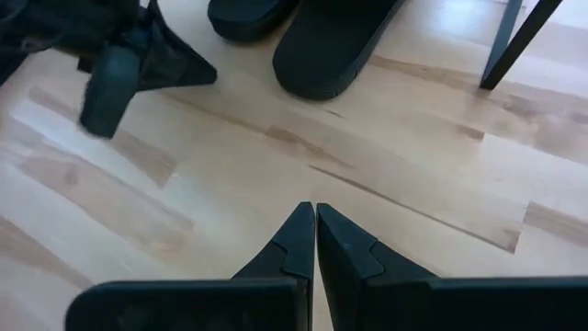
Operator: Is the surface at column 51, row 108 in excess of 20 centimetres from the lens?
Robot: yes
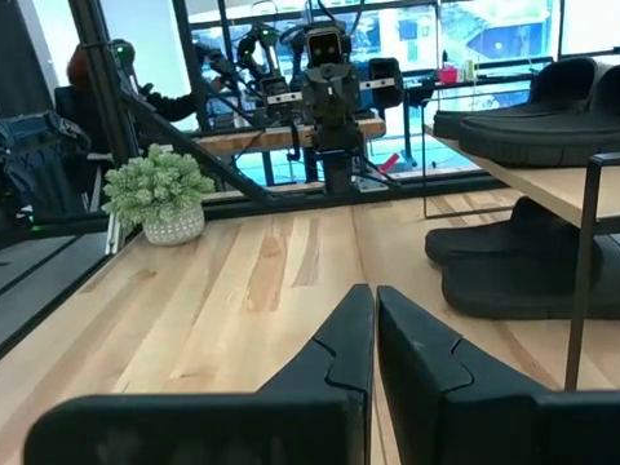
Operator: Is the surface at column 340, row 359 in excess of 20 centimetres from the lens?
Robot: no
